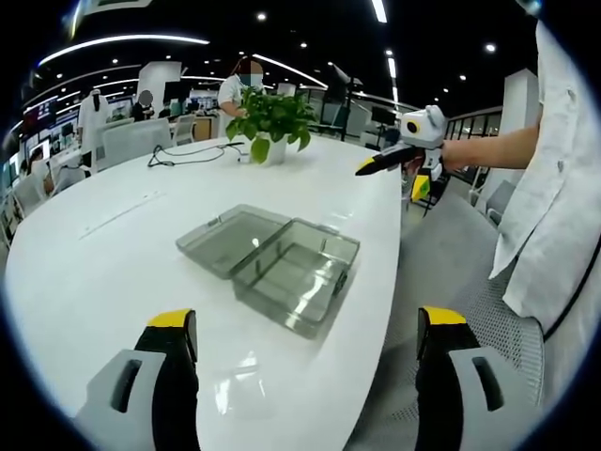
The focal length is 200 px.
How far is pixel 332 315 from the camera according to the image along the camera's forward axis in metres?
0.23

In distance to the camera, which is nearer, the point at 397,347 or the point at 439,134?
the point at 397,347

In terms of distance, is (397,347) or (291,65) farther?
(291,65)

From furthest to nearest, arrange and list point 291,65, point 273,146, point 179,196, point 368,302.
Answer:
1. point 291,65
2. point 273,146
3. point 179,196
4. point 368,302

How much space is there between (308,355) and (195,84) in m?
6.14

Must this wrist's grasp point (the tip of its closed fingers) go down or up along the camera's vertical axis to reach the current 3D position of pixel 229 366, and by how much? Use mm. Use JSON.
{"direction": "down", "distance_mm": 88}

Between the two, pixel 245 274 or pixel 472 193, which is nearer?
pixel 245 274

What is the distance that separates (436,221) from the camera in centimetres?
32.8

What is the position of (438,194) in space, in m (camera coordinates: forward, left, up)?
(2.523, -2.052, 0.471)

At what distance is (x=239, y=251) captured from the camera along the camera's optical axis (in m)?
0.27

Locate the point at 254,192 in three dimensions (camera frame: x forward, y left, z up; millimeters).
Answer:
(507, 131, 86)

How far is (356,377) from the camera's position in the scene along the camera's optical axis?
0.531 feet

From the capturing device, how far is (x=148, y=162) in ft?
2.17

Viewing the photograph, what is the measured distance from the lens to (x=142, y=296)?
0.621 ft

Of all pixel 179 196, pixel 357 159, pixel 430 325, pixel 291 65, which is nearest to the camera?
pixel 430 325

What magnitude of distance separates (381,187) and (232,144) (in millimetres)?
821

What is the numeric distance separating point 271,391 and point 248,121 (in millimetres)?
738

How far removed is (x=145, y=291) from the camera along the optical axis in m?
0.20

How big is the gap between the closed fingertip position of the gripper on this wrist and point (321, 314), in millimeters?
131

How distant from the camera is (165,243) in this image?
0.29 metres

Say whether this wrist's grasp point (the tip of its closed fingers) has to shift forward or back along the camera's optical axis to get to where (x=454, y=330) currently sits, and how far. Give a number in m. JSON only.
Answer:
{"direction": "back", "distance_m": 0.050}

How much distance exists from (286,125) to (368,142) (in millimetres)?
5367

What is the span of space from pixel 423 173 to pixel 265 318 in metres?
0.32

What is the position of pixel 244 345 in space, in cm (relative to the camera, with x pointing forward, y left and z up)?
(18.0, 6.6, -13.2)

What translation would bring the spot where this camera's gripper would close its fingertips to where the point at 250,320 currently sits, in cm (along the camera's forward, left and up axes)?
(9.3, 6.8, -5.5)

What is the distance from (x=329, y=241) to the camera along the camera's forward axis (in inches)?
12.50

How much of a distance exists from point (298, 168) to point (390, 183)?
1.319 ft
